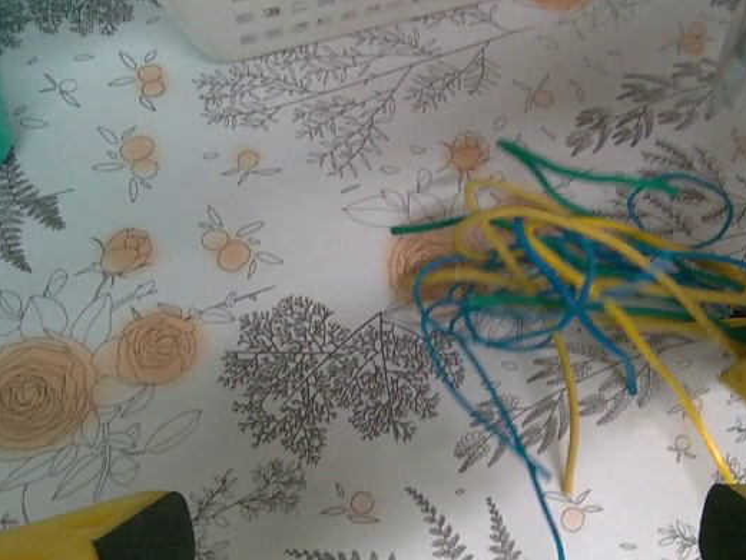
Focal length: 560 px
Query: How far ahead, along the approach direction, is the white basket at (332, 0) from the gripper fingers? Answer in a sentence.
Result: The forward offset of the white basket at (332, 0) from the gripper's fingertips along the tool axis is 17.4 cm.
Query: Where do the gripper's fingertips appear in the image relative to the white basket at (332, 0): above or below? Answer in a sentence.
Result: The gripper's fingertips appear below the white basket at (332, 0) in the image.
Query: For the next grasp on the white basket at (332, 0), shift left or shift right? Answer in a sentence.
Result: From the hand's current position, the white basket at (332, 0) is to the left.
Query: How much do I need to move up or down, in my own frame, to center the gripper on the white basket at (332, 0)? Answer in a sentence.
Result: In the tool frame, the up-or-down offset from the tool line to the white basket at (332, 0) is 8.5 cm up.
